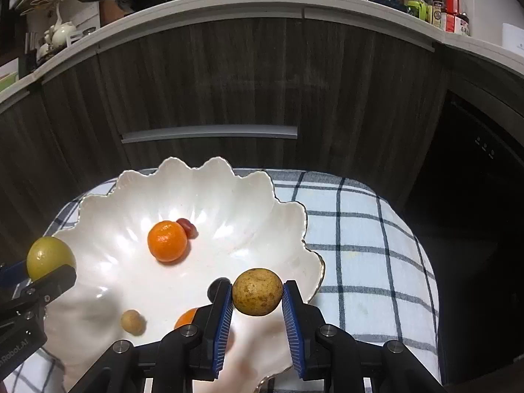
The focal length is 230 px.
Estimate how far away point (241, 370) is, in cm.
15.3
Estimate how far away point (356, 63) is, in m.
0.416
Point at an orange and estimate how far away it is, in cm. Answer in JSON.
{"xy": [167, 241], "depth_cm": 22.4}
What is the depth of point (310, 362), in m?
0.066
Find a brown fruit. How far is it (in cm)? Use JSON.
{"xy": [258, 292], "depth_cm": 10.9}
